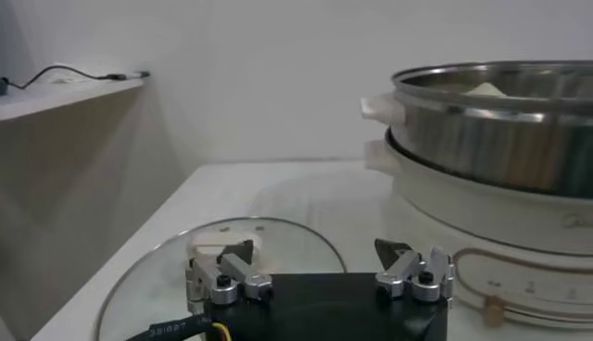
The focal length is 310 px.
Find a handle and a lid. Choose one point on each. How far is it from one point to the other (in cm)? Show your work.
Handle: at (382, 109), depth ≈ 32.8 cm
Lid: at (145, 301), depth ≈ 35.5 cm
Offset in the image plane ≈ 34.8 cm
Depth offset = 35.5 − 32.8 = 2.7 cm
Straight-line distance = √(offset in the image plane² + depth offset²) = √(34.8² + 2.7²) = 34.9 cm
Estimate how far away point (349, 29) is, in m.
0.60
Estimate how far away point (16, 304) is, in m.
0.98
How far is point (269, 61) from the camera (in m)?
0.64
